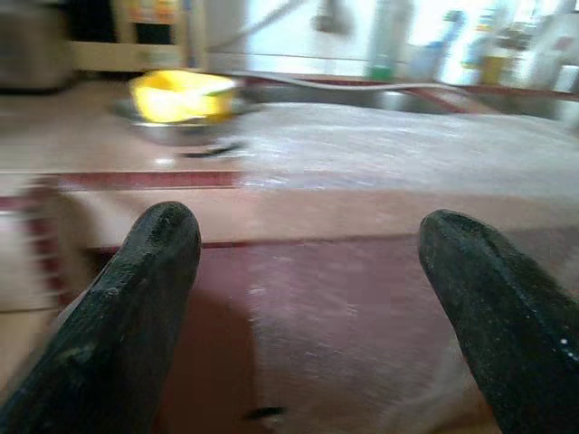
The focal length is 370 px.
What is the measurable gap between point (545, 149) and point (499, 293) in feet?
1.594

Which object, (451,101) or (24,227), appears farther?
(451,101)

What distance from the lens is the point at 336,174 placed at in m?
0.371

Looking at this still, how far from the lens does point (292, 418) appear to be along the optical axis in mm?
580

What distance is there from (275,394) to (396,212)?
338mm

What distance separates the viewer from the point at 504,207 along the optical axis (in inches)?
16.03

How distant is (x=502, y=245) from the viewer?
0.078m

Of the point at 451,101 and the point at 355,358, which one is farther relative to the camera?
the point at 451,101

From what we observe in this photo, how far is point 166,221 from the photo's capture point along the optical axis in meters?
0.088

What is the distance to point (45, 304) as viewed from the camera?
34.0 centimetres

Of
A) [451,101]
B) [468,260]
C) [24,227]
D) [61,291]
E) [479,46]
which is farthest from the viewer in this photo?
[479,46]

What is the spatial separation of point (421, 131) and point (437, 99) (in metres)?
0.352

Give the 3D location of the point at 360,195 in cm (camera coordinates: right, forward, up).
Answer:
(6.8, 37.4, 2.0)

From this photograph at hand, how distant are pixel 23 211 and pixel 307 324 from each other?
0.327 metres

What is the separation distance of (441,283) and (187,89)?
0.458 meters

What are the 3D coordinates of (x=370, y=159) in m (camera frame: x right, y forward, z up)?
(0.083, 0.392, 0.060)

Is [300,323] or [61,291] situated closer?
[61,291]

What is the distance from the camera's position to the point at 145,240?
79 mm

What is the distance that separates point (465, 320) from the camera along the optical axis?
81 millimetres

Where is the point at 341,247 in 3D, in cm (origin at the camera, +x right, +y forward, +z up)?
(5.4, 40.9, -3.5)

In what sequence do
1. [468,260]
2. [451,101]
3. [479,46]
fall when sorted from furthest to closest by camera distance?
[479,46] > [451,101] > [468,260]

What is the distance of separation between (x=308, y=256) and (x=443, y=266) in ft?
1.058

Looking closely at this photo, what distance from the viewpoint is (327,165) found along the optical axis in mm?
375
